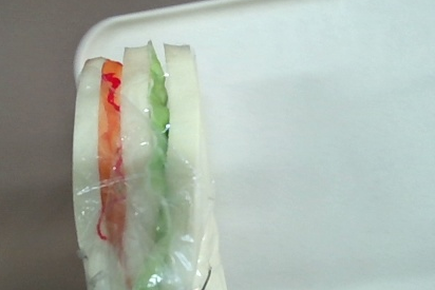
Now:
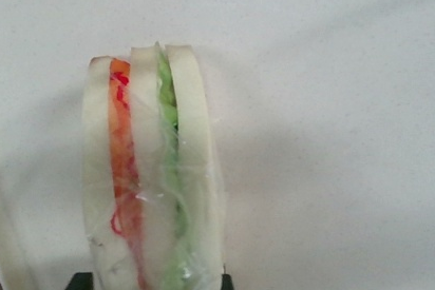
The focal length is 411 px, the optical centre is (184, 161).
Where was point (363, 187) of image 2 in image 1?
[382, 220]
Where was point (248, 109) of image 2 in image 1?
[311, 160]
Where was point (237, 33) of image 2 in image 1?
[311, 110]
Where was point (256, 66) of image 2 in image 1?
[320, 133]
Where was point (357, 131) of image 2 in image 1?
[381, 182]
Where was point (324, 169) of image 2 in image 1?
[357, 205]
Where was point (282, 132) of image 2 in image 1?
[332, 178]
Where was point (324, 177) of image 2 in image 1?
[356, 211]
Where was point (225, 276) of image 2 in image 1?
on the gripper
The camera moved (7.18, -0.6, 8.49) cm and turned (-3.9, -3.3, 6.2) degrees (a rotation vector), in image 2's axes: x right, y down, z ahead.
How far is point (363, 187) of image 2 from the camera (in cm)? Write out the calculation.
Match in image 1: (382, 220)
Lens distortion: small
Without the rotation = (382, 220) rotated by (3.9, 3.3, -6.2) degrees = (415, 170)
Parallax in x = 415 − 363 = 52 px
Pixels from centre = 415 − 184 = 231 px
Depth = (focal length × move right − pixels from centre × move ahead) / parallax = (411 × 7.18 − 231 × 8.49) / 52 = (2950.98 − 1961.19) / 52 = 989.79 / 52 = 19.0 cm
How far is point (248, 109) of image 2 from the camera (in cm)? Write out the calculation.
Match in image 1: (311, 160)
Lens distortion: small
Without the rotation = (311, 160) rotated by (3.9, 3.3, -6.2) degrees = (336, 116)
Parallax in x = 336 − 248 = 88 px
Pixels from centre = 336 − 184 = 152 px
Depth = (focal length × move right − pixels from centre × move ahead) / parallax = (411 × 7.18 − 152 × 8.49) / 88 = (2950.98 − 1290.48) / 88 = 1660.5 / 88 = 18.9 cm
